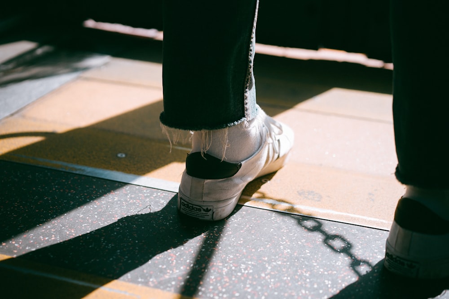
<question>Measure the cuffed jean hem at (247, 118) to the white sneaker at (228, 177), straight line.</question>
<answer>93mm or so.</answer>
<question>How far away from the viewer does the white sock at (231, 140) sit?</question>
<answer>It's roughly 889mm from the lens.</answer>
<question>What distance separates the white sock at (231, 140) from the shoe sole at (221, 205)?</question>
<answer>Just about 97mm.</answer>
